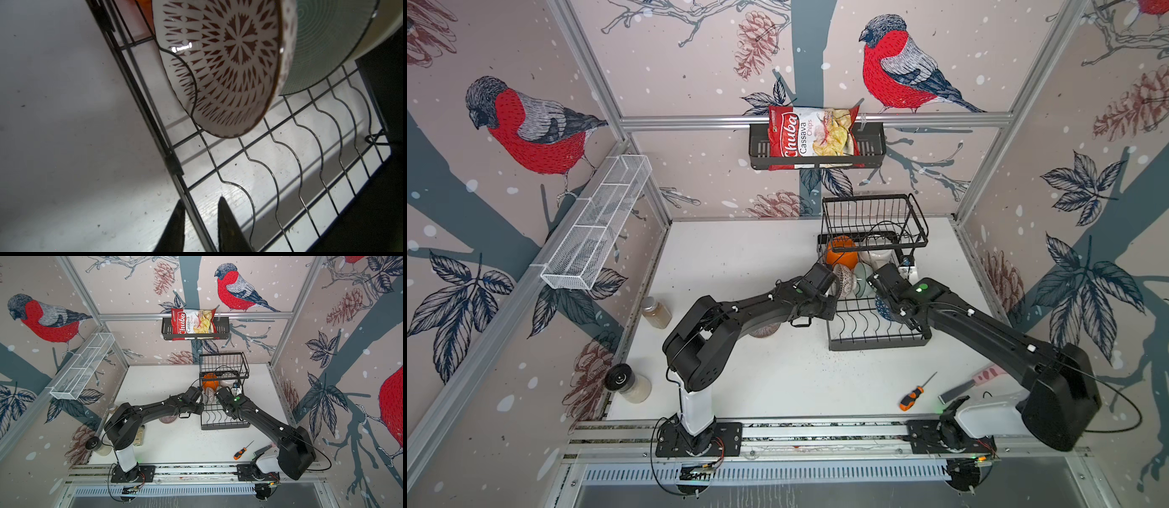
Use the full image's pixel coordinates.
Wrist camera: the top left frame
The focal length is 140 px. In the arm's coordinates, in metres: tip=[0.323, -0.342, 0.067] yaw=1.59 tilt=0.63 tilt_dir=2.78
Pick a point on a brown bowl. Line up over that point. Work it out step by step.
Brown bowl: pixel (227, 65)
Where the gripper would land: (185, 181)
Offset right in the picture ≈ 0.029 m
Offset up in the picture ≈ 0.099 m
Picture right, in the arm's axes = (cos(yaw), sin(yaw)) = (cos(1.59), sin(1.59)) = (-0.019, 1.000)
Picture up, in the arm's axes = (-sin(yaw), cos(yaw)) = (-1.000, -0.019)
Move = offset right · picture right + offset up · picture up = 0.029 · (-0.019, 1.000) + 0.099 · (-1.000, -0.019) = (-0.100, 0.027) m
New position = tip + move = (0.323, -0.342) + (-0.100, 0.027) = (0.223, -0.315) m
Length of the move = √((-0.100)² + 0.027²) = 0.104 m
Lined up before moving (within 0.02 m)? 0.104 ≥ 0.02, so no
